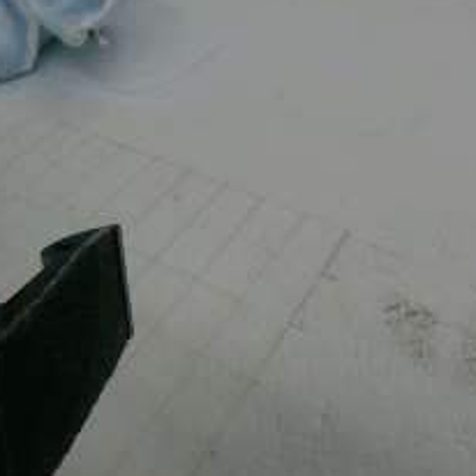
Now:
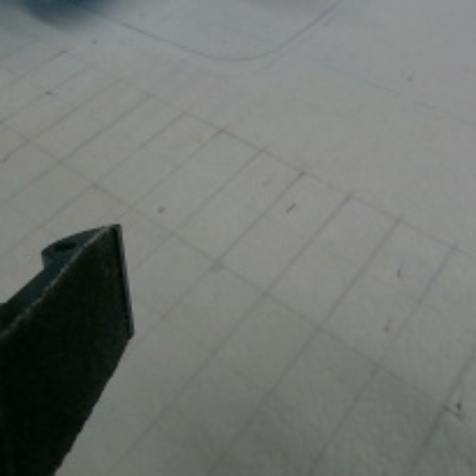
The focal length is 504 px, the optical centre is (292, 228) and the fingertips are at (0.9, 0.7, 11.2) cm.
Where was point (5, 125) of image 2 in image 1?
out of view
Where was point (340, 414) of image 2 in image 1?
[209, 336]
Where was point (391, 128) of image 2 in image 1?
[261, 133]
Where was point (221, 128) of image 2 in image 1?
[123, 144]
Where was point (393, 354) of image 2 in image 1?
[253, 292]
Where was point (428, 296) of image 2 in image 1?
[282, 250]
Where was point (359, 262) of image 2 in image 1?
[230, 231]
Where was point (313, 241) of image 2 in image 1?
[194, 220]
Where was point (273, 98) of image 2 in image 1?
[166, 119]
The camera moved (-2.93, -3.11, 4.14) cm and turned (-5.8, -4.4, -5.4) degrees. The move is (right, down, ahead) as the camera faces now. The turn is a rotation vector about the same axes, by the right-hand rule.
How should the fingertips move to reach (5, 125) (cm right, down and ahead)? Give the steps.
Same point in image 1: out of view, so can't triangulate
Depth ≈ 20.1 cm
Right of the camera = (x − centre x) × depth / focal length = (5 − 292) × 20.1 / 504 = -11.4 cm
Down from the camera = (y − centre y) × depth / focal length = (125 − 228) × 20.1 / 504 = -4.1 cm
Offset = (right, down, depth) − fingertips = (-11.4, -4.1, 20.1) − (0.9, 0.7, 11.2) = (-12.3, -4.8, 8.9) cm
Between the fingers? no
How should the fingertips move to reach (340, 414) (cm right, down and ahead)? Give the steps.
Same point in image 1: (209, 336)
Lens distortion: small
With the camera's turn undone = (209, 336) rotated by (5.8, 4.4, 5.4) degrees = (242, 277)
Shift in y = 277 − 414 = -137 px
Pixels from centre = 277 − 228 = 49 px
Depth = (focal length × move down − pixels from centre × move ahead) / shift = (504 × (-3.11) − 49 × 4.14) / (-137) = (-1567.44 − 202.86) / (-137) = -1770.3 / (-137) = 12.9 cm
Right of the camera = (x − centre x) × depth / focal length = (340 − 292) × 12.9 / 504 = 1.2 cm
Down from the camera = (y − centre y) × depth / focal length = (414 − 228) × 12.9 / 504 = 4.8 cm
Offset = (right, down, depth) − fingertips = (1.2, 4.8, 12.9) − (0.9, 0.7, 11.2) = (0.3, 4.1, 1.7) cm
Between the fingers? no
